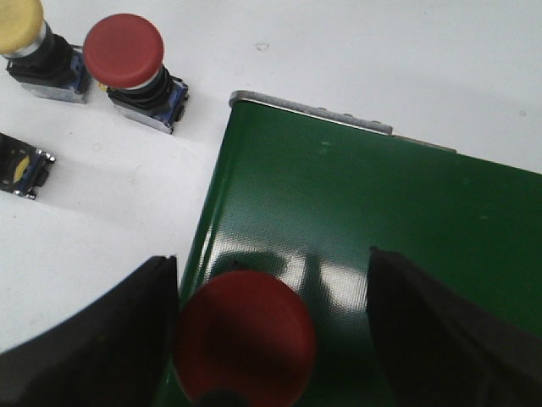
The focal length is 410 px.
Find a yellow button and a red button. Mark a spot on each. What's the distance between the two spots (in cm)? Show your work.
Yellow button: pixel (21, 16), depth ≈ 20.1 cm
Red button: pixel (123, 48), depth ≈ 20.0 cm
Offset in the image plane ≈ 5.1 cm
Depth offset = 20.1 - 20.0 = 0.1 cm
Straight-line distance = √(offset in the image plane² + depth offset²) = √(5.1² + 0.1²) = 5.1 cm
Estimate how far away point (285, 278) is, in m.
0.19
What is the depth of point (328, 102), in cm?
27.9
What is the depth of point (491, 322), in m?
0.08
